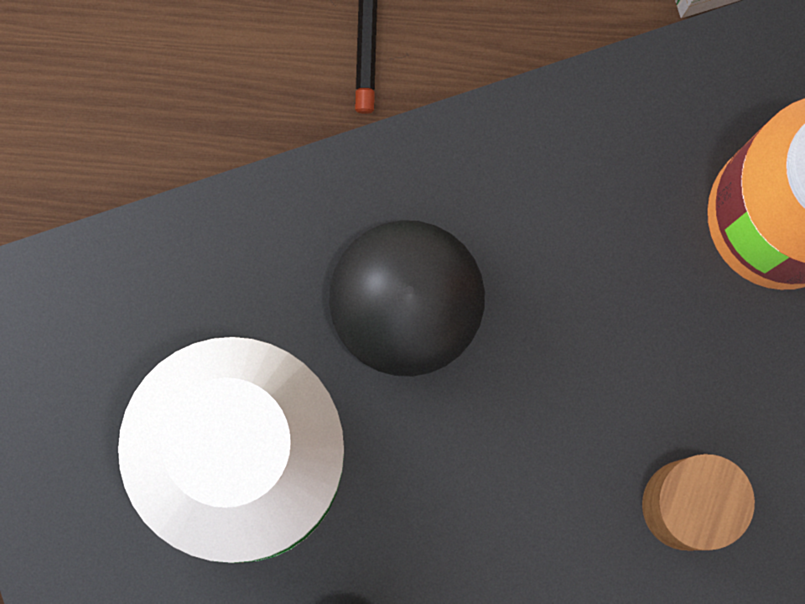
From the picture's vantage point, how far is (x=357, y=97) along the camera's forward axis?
3.493 ft

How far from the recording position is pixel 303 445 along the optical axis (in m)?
0.602

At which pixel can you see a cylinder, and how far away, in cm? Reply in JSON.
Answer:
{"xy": [698, 503], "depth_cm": 66.7}

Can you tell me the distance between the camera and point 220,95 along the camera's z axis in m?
1.069

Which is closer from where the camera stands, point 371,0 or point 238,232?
point 238,232

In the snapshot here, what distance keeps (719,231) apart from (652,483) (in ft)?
0.239

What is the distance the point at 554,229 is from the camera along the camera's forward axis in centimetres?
71.1

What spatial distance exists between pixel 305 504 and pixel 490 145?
0.148m

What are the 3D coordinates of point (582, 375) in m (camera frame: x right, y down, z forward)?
(0.051, 0.021, 0.706)

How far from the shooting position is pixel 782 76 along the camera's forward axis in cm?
71.7

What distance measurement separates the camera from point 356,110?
1065 millimetres

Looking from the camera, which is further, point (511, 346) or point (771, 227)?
point (511, 346)

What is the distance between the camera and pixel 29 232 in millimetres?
1061

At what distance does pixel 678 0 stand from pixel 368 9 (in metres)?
0.133

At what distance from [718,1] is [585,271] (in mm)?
384

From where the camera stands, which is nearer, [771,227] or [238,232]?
[771,227]

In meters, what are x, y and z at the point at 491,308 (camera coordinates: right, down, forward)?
(0.025, 0.002, 0.708)

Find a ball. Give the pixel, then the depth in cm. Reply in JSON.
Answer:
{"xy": [407, 298], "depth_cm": 66.4}

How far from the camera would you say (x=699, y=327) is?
0.709m
